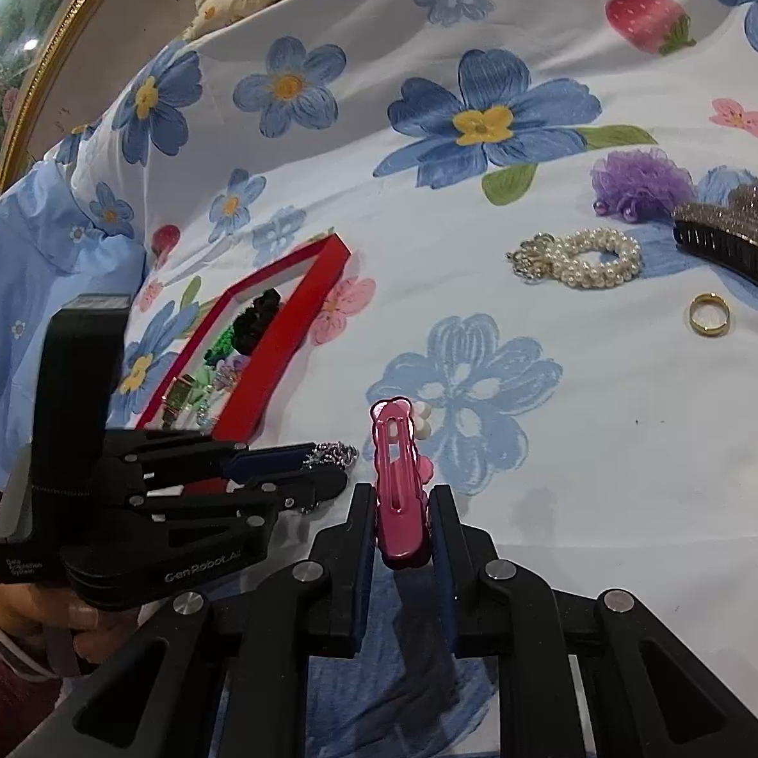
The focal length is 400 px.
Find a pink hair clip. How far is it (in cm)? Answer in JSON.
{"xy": [402, 470], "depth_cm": 12.7}
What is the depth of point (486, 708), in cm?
10.2
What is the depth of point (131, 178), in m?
0.583
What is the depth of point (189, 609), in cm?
6.3
